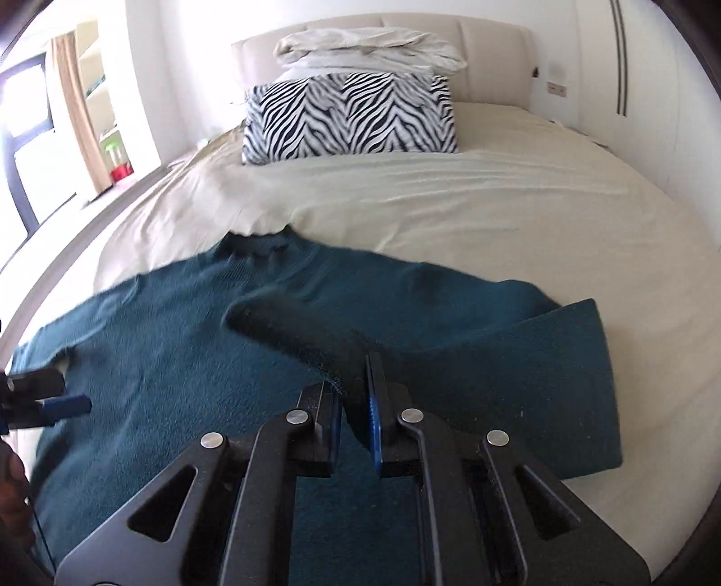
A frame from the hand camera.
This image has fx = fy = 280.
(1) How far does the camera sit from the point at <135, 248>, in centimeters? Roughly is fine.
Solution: Around 43 cm.
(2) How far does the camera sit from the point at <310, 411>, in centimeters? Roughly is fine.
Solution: Around 8 cm.
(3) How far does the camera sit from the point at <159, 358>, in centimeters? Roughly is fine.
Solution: Around 23 cm.
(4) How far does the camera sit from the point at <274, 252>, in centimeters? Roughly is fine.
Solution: Around 32 cm.
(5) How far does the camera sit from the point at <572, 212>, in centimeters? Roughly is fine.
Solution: Around 34 cm.
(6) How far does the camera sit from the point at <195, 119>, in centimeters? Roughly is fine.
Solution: Around 164 cm.
